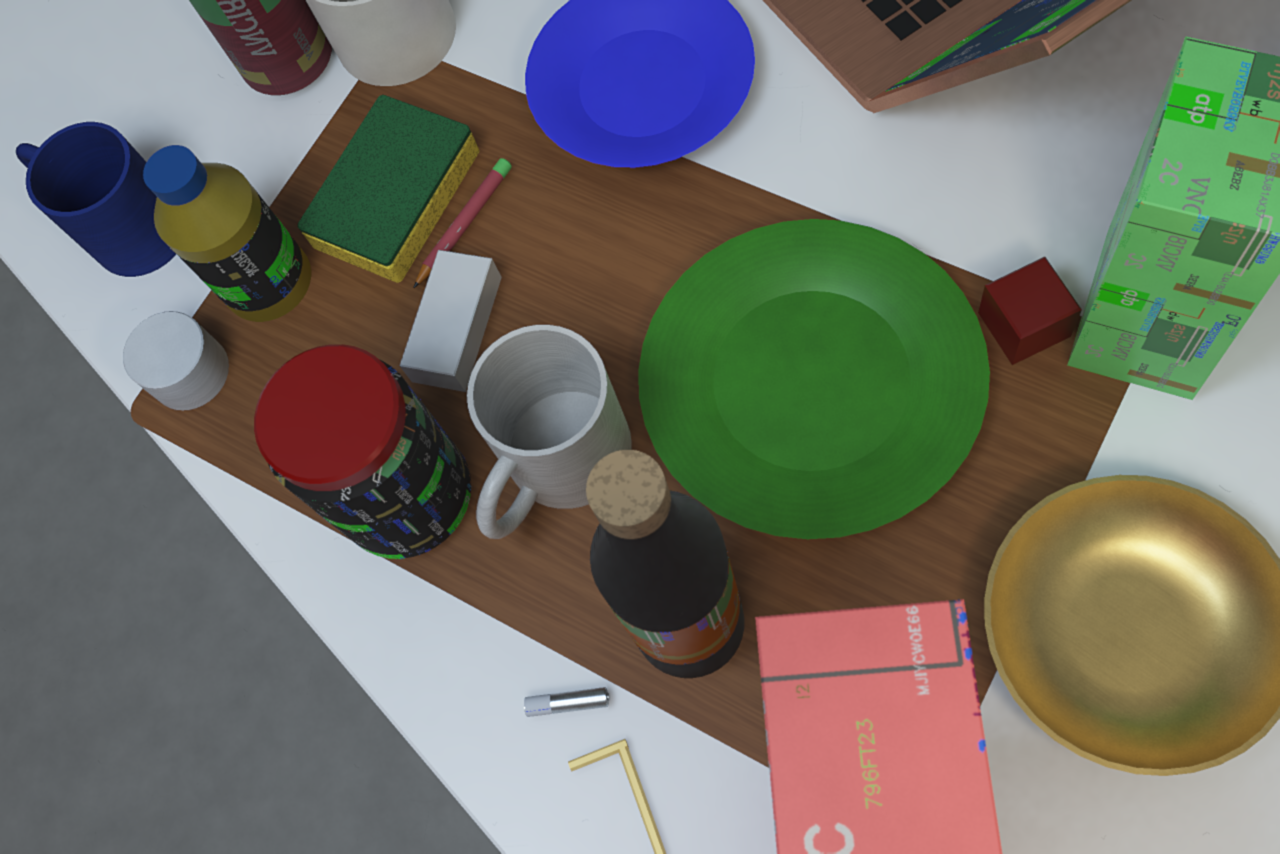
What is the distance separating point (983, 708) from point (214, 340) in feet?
1.615

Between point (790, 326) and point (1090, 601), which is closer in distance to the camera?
point (1090, 601)

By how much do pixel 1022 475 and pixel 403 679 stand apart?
35.5 cm

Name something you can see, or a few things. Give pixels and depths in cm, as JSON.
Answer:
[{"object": "pen", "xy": [466, 216], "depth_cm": 79.3}]

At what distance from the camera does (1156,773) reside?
1.966 feet

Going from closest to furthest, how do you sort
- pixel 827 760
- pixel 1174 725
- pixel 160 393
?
pixel 827 760 → pixel 1174 725 → pixel 160 393

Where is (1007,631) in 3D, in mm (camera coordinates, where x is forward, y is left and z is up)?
(649, -186, -104)

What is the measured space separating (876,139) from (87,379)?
1.420 meters

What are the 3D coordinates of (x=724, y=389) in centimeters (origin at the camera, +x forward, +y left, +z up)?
(73.3, -4.8, 2.1)

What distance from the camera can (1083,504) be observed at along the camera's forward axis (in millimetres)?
661

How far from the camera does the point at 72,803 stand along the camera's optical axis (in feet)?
5.313

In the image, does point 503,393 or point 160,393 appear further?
point 160,393

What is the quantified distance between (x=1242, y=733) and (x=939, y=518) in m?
0.178

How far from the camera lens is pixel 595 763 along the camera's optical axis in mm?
671

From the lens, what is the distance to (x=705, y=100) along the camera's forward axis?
80.3 centimetres

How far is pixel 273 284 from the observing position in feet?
2.516

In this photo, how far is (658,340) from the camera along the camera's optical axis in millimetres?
739

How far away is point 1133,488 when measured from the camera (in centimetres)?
65.5
